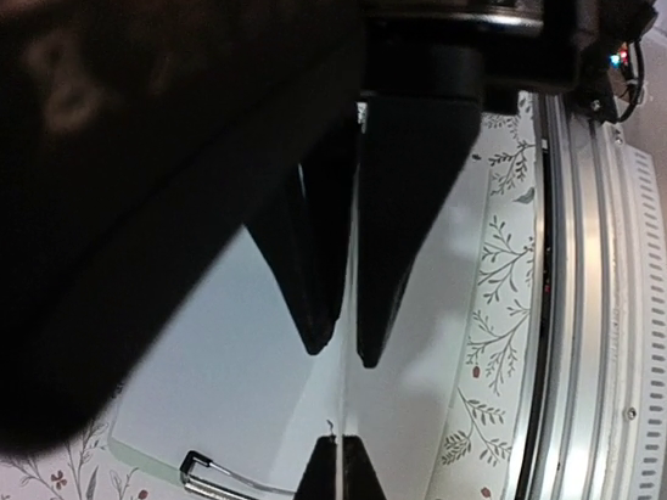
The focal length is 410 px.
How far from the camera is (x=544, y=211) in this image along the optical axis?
328 millimetres

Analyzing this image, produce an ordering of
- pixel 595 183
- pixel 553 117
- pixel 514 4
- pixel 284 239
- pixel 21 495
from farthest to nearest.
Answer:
pixel 553 117 → pixel 595 183 → pixel 21 495 → pixel 284 239 → pixel 514 4

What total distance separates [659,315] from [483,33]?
362 millimetres

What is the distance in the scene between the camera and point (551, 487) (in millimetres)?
240

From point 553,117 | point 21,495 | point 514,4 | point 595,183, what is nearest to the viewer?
point 514,4

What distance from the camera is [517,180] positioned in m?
0.33

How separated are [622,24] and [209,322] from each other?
46.7 cm

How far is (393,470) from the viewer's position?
0.24m

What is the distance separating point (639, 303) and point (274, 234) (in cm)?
34.9

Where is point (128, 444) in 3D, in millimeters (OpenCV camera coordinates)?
(-140, 133, 238)

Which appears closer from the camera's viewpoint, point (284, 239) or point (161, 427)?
point (284, 239)

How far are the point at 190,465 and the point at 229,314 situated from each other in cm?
10.7

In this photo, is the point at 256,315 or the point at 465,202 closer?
the point at 256,315

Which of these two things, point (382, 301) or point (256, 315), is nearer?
point (382, 301)

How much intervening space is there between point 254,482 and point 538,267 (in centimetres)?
26.3

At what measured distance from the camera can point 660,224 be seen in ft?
1.07

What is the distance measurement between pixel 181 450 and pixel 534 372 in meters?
0.25

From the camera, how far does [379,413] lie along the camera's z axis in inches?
10.13

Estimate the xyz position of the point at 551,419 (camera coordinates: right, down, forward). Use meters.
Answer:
(0.160, 0.126, 0.260)

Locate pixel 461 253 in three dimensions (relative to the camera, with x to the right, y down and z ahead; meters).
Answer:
(0.097, 0.003, 0.304)

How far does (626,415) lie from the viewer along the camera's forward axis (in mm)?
258

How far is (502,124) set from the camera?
357 mm

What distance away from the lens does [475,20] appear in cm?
6.4
